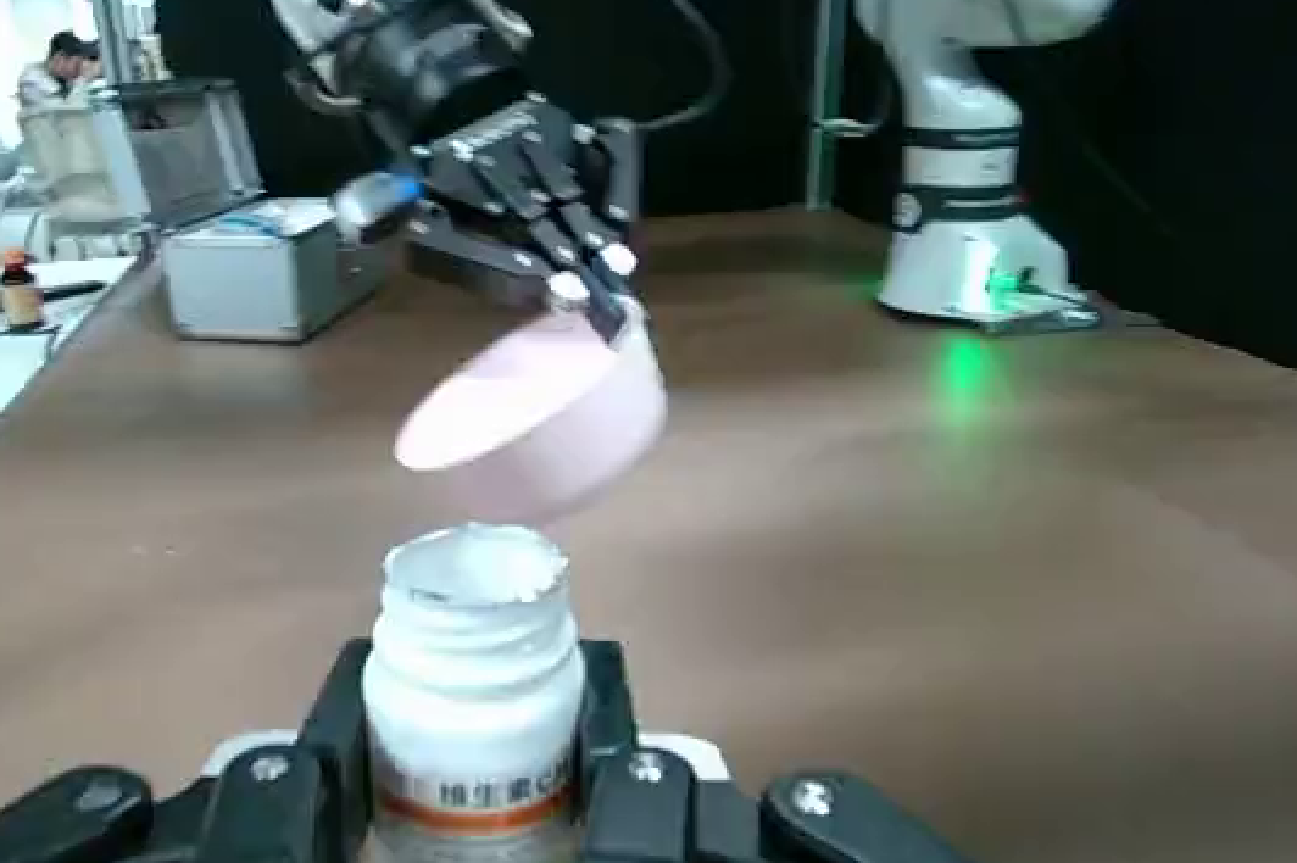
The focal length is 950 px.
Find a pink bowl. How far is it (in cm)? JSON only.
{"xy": [544, 418], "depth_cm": 35.7}
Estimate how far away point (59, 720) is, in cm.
47.2
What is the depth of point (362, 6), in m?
0.470
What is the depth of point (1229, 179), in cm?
92.8
